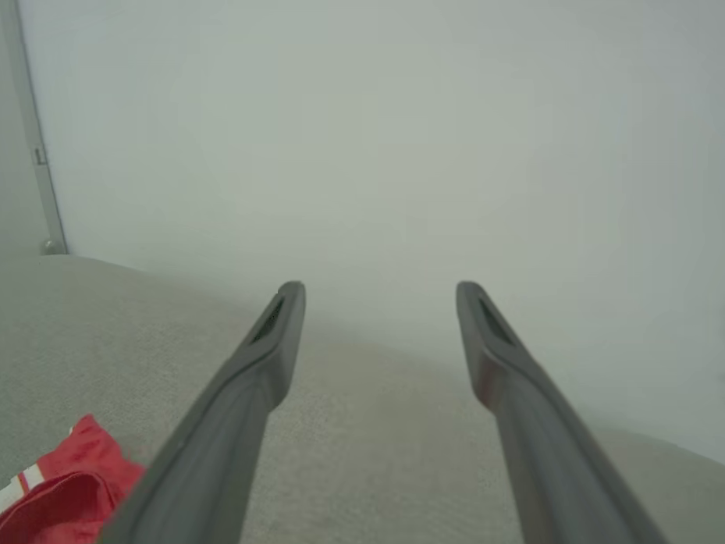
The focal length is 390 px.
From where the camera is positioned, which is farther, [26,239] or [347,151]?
[26,239]

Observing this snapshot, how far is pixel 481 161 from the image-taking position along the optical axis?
0.549 metres

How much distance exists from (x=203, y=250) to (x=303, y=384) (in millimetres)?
521

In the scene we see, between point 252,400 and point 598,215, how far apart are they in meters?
0.571

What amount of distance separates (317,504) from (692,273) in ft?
1.809

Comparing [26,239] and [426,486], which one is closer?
[426,486]

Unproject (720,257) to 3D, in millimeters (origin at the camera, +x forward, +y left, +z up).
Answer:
(471, -472, 20)

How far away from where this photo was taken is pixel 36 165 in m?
0.906

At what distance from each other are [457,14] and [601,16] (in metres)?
0.178

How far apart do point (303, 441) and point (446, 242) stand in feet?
1.256

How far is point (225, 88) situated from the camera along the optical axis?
0.672 m

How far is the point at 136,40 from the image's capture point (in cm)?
71.0

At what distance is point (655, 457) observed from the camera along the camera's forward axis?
1.292 feet

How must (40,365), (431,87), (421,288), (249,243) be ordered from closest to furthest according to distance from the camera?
1. (40,365)
2. (431,87)
3. (421,288)
4. (249,243)

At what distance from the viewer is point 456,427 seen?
15.32 inches

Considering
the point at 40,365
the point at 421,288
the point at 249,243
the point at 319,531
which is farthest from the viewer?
the point at 249,243

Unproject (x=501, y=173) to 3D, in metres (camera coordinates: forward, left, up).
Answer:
(0.545, -0.201, 0.143)

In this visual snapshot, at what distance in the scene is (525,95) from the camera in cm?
50.1

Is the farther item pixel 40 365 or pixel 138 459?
pixel 40 365

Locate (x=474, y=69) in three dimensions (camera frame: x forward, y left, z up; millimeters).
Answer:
(515, -153, 279)

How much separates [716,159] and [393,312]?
505 mm

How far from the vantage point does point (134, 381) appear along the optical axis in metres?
0.392

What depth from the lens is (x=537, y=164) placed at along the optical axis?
0.523 meters
